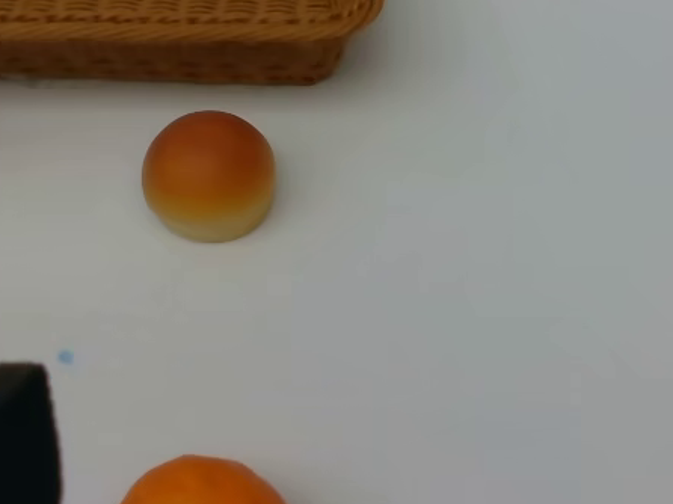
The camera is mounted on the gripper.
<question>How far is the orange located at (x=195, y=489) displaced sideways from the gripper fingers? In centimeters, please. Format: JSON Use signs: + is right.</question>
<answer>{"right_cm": -7.3}</answer>
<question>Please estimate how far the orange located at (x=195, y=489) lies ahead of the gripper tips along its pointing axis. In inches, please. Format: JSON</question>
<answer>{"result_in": 6.4}</answer>
